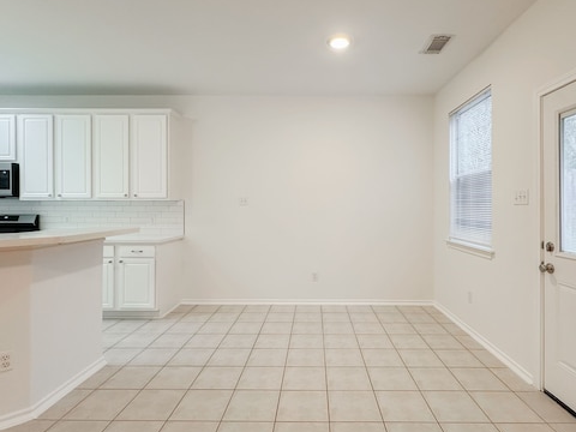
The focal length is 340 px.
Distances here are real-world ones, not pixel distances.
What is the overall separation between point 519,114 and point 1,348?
3.79 metres

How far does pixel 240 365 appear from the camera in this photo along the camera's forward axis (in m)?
2.80

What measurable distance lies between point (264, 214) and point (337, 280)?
1.32 metres

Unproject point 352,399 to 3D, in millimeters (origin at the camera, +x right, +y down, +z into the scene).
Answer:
(438, 1229, 2223)

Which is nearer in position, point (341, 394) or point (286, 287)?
point (341, 394)

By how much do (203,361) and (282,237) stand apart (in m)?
1.99

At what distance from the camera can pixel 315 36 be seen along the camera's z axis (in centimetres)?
288

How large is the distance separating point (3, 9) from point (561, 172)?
4.13m

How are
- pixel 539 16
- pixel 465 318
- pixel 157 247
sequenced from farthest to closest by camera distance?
1. pixel 157 247
2. pixel 465 318
3. pixel 539 16

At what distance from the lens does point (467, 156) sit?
3.53 meters

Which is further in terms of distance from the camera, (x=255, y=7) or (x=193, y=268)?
(x=193, y=268)

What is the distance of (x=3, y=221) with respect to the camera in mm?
4641

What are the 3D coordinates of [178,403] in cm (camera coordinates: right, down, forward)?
(-71, 123, 227)

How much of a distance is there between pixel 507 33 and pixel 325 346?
10.2 feet

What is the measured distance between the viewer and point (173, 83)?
13.7 ft

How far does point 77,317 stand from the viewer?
261cm

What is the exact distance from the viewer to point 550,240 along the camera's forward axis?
213 cm

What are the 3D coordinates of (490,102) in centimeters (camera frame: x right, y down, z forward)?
(193, -108, 304)

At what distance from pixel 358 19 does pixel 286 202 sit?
95.3 inches

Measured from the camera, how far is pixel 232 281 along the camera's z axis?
4.59 metres

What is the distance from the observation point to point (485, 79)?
298cm

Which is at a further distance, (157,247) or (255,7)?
(157,247)

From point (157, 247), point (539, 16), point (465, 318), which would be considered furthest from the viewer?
point (157, 247)
